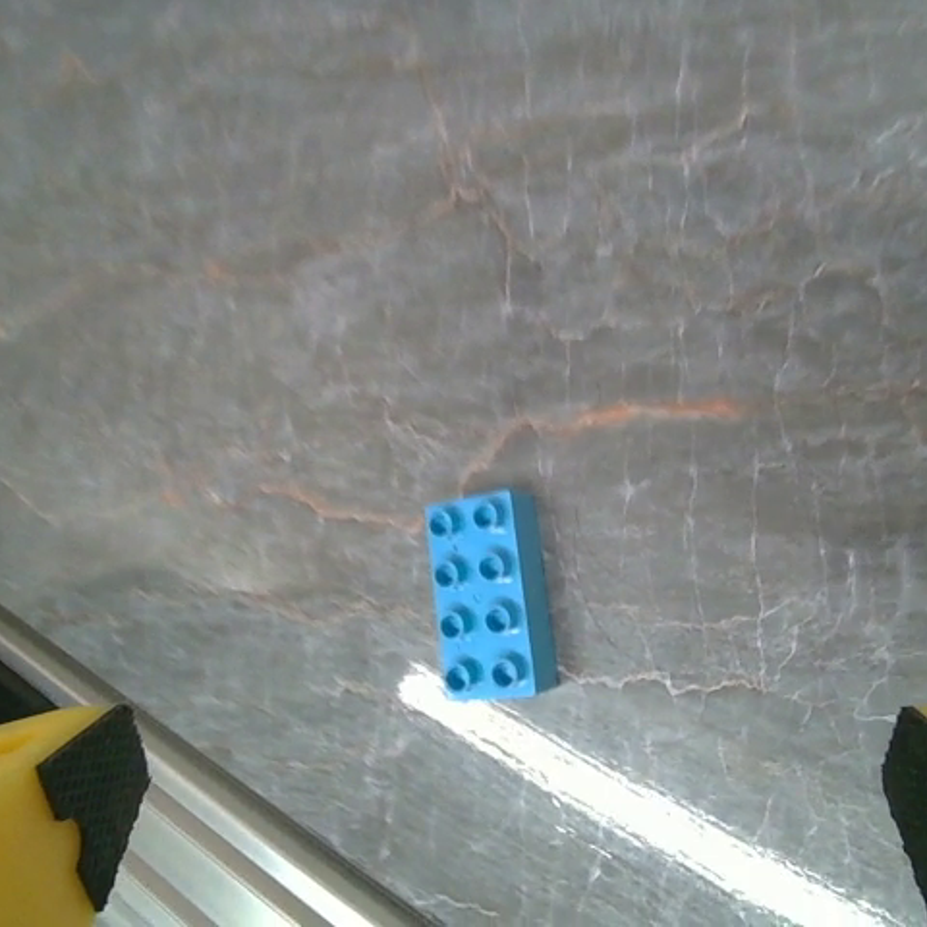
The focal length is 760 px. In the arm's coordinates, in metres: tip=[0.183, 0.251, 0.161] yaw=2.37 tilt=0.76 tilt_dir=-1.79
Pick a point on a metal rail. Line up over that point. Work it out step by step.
Metal rail: pixel (217, 854)
Going straight down, the gripper lands at: (736, 652)
Gap right in the image ≈ -0.201 m
Gap up in the image ≈ -0.084 m
Image right, in the arm's axes = (cos(yaw), sin(yaw)) = (cos(2.37), sin(2.37)) = (-0.717, 0.697)
Image up, in the arm's axes = (-sin(yaw), cos(yaw)) = (-0.697, -0.717)
Move = gap right × image right + gap up × image up = -0.201 × (-0.717, 0.697) + (-0.084) × (-0.697, -0.717) = (0.203, -0.080) m
Target = tip + move = (0.183, 0.251) + (0.203, -0.080) = (0.386, 0.171) m
Length of the move = √(0.203² + (-0.080)²) = 0.218 m
Lined up before the move (within 0.02 m)? 0.218 ≥ 0.02, so no
